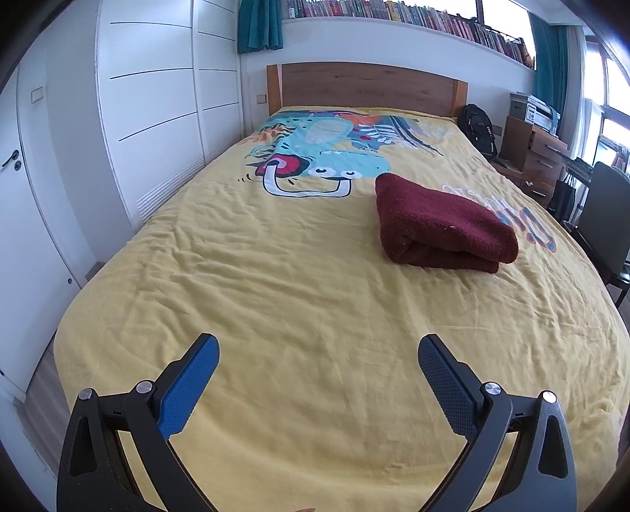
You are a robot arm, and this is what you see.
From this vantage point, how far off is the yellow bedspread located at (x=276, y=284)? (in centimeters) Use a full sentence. The range from the camera to the yellow bedspread located at (x=276, y=284) is 35.9 cm.
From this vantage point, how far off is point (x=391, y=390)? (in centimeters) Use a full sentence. The range from the camera to point (x=391, y=390) is 24.0 cm.
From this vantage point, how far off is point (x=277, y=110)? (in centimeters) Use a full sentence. The range from the camera to point (x=277, y=110) is 160.9 cm.
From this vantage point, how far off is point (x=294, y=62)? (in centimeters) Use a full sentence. The range from the camera to point (x=294, y=62) is 135.9 cm.
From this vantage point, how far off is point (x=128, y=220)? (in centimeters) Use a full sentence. The range from the camera to point (x=128, y=220) is 79.9 cm.
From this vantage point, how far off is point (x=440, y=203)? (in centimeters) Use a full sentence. The range from the camera to point (x=440, y=203) is 39.8 cm.
